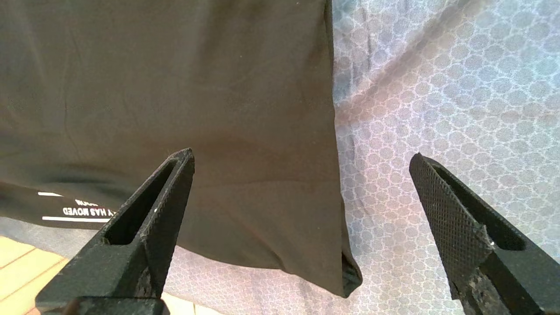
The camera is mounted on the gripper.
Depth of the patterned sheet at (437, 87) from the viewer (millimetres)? 138
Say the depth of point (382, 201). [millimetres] 170
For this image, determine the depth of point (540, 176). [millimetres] 134
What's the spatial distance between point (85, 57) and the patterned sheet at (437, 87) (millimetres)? 230
